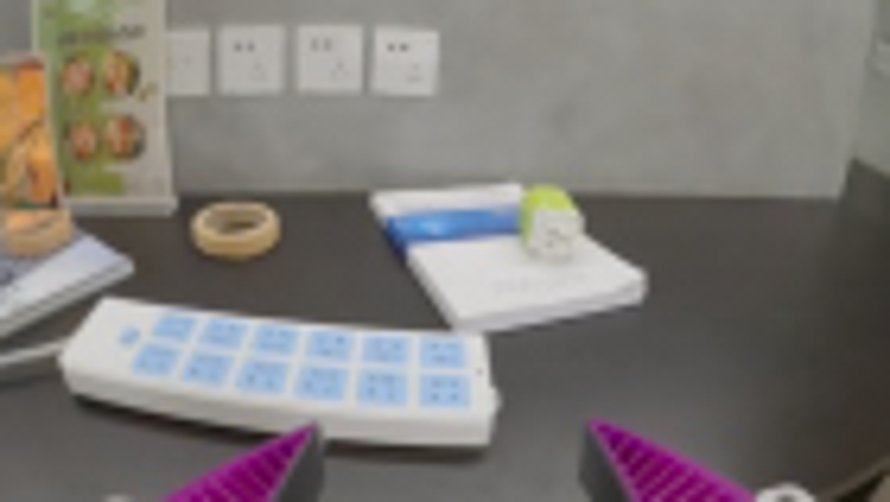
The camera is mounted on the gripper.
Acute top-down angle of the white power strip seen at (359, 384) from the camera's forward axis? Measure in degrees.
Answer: 87
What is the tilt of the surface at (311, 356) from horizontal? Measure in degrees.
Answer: 2
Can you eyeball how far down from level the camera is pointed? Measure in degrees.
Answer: 26
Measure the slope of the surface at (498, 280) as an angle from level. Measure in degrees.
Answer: 1
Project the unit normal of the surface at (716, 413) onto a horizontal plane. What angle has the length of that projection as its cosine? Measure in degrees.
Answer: 90
